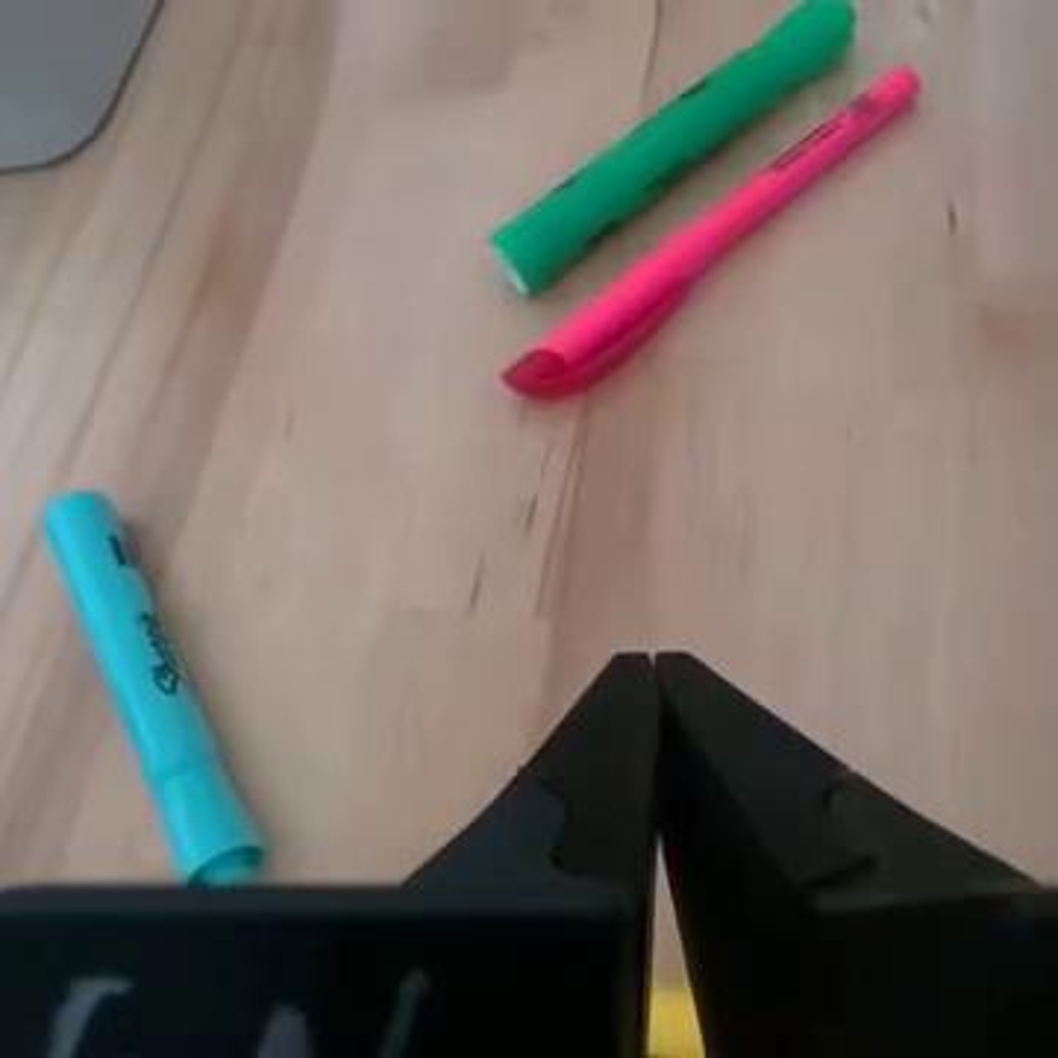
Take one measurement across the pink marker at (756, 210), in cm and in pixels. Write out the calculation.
Real size ≈ 13.5 cm
Opposite edges: (527, 395), (918, 80)
Size in the image = √((918 - 527)² + (395 - 80)²) = 502 px
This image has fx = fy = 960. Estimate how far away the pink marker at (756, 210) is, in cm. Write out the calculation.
Distance = focal length × real size / size in the image = 960 × 13.5 / 502 = 25.8 cm
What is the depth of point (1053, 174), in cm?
23.6
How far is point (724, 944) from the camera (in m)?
0.07
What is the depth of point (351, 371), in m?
0.27
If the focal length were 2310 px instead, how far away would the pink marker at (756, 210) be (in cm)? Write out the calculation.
Distance = focal length × real size / size in the image = 2310 × 13.5 / 502 = 62.1 cm
